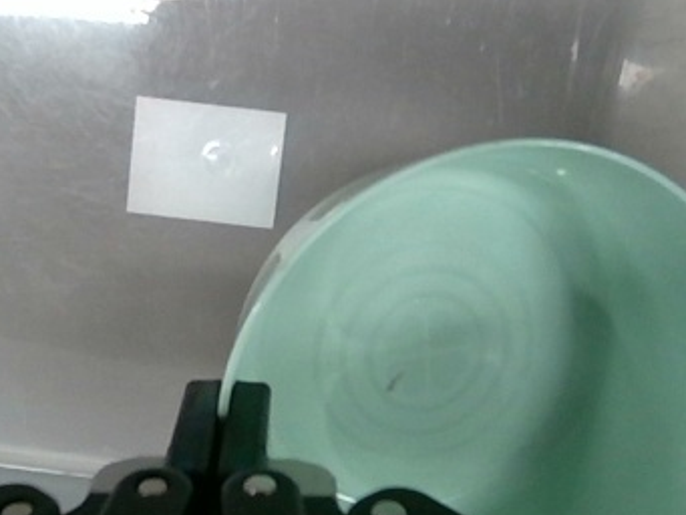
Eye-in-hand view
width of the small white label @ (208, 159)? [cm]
4
